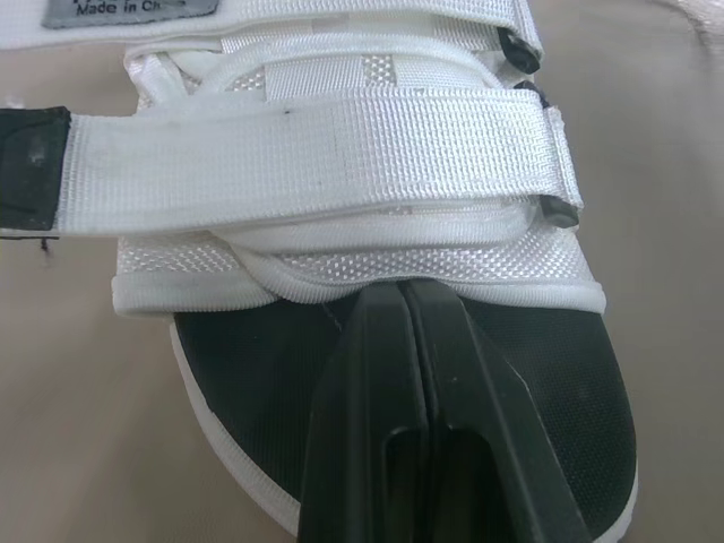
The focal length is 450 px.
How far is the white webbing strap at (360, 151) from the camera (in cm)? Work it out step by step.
True size ≈ 10.5 cm
Edges: (63, 171), (563, 139)
Apparent size = √((563 − 63)² + (171 − 139)²) = 501 px
Distance from the camera = focal length × true size / apparent size = 450 × 10.5 / 501 = 9.4 cm
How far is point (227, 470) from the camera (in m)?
0.088
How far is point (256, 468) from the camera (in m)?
0.082
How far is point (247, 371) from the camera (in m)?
0.089
